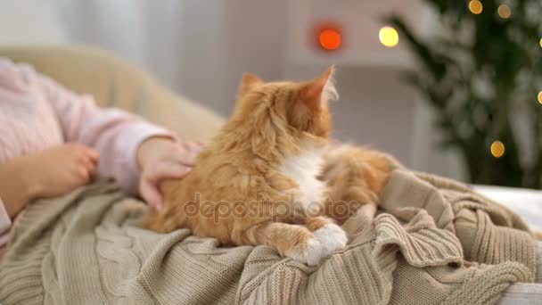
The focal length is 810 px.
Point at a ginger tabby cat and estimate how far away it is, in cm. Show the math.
Pixel: (271, 176)
Opposite edges: (146, 227), (374, 154)
Span in pixels = √((374 − 146)² + (227 − 154)²) = 239 px
True span ≈ 32.0 cm
Depth = focal length × true span ÷ span in pixels = 810 × 32.0 ÷ 239 = 108.5 cm
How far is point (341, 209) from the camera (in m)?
1.112
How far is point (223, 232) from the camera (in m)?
1.062
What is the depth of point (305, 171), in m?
1.089
